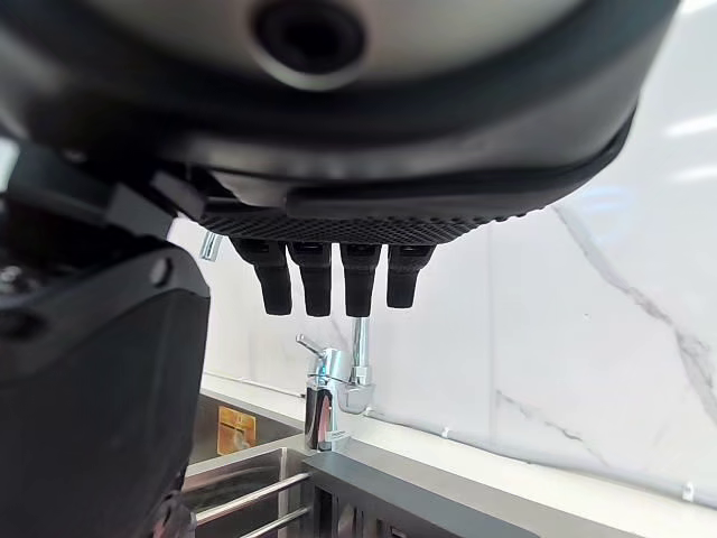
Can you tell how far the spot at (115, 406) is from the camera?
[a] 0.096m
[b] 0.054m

b

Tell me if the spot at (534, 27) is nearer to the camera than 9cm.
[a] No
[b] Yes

b

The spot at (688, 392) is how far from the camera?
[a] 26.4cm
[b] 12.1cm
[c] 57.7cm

a

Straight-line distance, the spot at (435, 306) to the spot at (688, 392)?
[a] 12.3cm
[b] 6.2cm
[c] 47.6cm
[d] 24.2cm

d

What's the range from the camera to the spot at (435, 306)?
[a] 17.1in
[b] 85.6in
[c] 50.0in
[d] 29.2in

a

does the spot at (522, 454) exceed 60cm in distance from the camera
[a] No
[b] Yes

a

